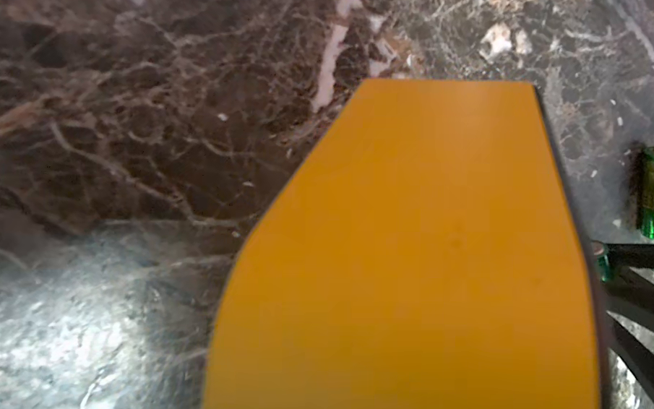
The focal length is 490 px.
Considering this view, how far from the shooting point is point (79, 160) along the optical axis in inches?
4.91

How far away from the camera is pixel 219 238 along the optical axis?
0.147 m

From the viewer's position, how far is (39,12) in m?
0.112

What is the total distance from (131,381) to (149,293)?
0.024 metres

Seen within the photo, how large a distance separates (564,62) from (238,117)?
14.5 centimetres

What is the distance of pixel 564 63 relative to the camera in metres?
0.197

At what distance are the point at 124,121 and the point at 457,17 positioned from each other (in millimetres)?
112

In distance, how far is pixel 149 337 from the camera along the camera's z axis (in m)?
0.146

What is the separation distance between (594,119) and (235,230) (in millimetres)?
175

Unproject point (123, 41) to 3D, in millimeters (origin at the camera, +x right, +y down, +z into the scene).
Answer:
(-48, -37, 121)

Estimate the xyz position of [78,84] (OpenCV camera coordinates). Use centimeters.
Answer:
(-5.7, -2.7, 11.9)

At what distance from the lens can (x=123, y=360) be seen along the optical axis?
0.475ft

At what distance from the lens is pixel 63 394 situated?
0.140m

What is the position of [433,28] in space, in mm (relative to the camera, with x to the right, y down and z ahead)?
(37, -57, 160)

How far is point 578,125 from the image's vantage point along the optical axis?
213mm

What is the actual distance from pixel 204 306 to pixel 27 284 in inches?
1.71

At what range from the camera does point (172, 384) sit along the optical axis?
154 millimetres
